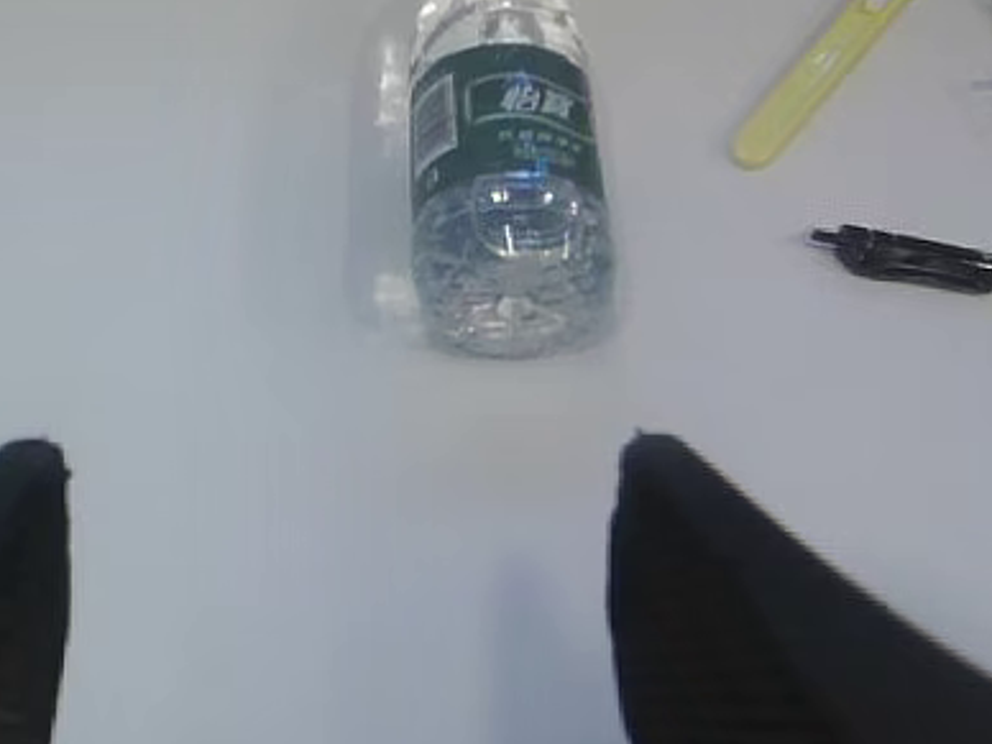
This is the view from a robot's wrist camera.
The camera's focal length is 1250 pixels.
Input: Camera distance of the black pen near column 880, row 256, in cm?
Output: 41.7
Input: how far left-right is the black pen near column 880, row 256 relative to the hand
(Unit: cm)
Output: right 18.2
